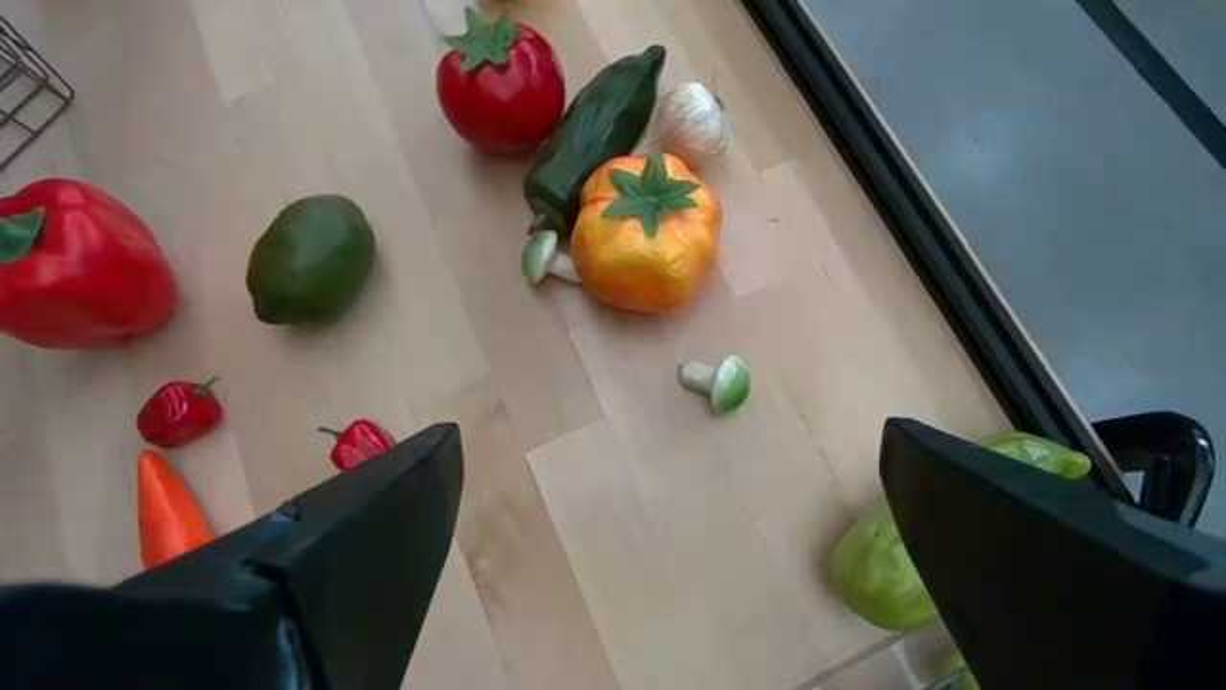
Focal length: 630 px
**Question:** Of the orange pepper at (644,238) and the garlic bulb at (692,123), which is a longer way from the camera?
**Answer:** garlic bulb

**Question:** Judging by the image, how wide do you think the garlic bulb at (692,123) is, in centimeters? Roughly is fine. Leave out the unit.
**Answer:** 4

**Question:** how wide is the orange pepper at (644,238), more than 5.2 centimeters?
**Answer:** Yes

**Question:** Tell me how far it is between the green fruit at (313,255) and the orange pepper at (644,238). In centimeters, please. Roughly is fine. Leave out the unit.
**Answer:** 17

